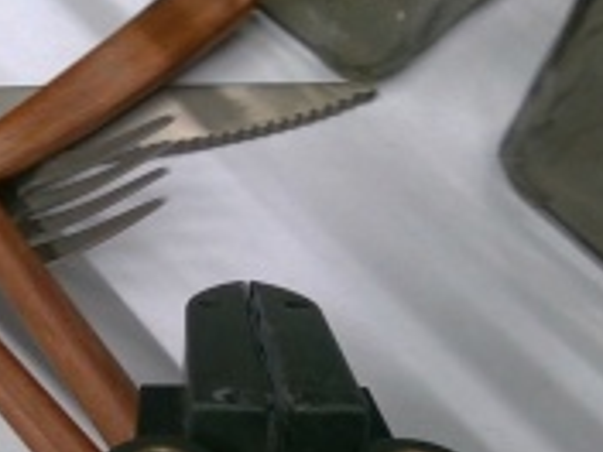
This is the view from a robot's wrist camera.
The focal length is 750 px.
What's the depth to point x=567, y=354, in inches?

Roughly 5.2 inches from the viewpoint.

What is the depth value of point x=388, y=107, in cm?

15.6 centimeters or so.

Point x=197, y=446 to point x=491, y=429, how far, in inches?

Looks like 2.8 inches.

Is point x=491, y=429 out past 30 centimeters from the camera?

Nope.

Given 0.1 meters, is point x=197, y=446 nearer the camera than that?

Yep.

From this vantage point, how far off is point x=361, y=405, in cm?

Depth: 7.3 centimeters.

